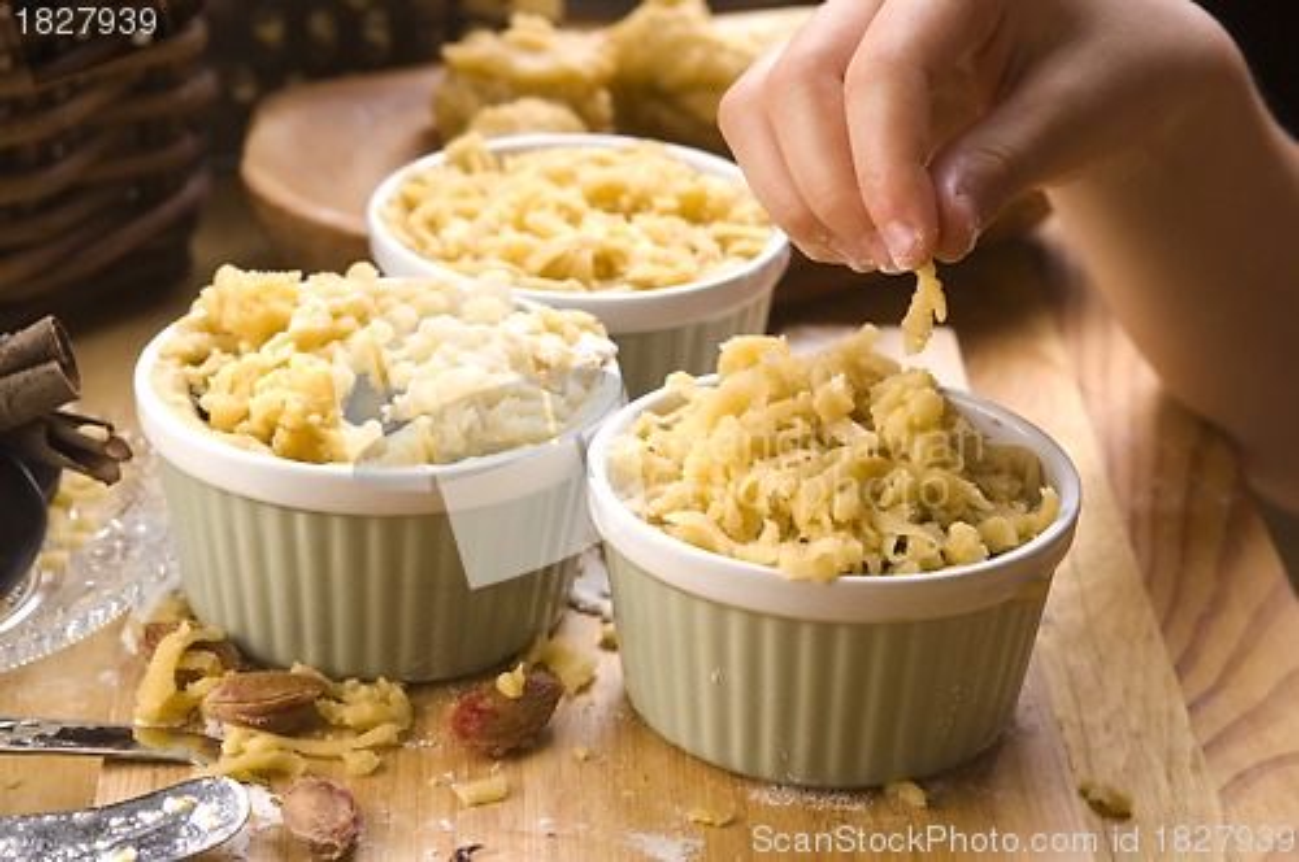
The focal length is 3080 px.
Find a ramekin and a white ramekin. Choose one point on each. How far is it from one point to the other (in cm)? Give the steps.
Ramekin: at (827, 640), depth ≈ 57.4 cm
White ramekin: at (643, 312), depth ≈ 68.7 cm
Offset across the image ≈ 7.4 cm
Depth offset = 68.7 - 57.4 = 11.3 cm
Total distance = sqrt(offset across the image^2 + depth offset^2) = sqrt(7.4^2 + 11.3^2) = 13.5 cm
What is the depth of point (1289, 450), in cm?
73.0
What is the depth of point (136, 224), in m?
0.767
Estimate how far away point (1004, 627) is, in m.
0.586
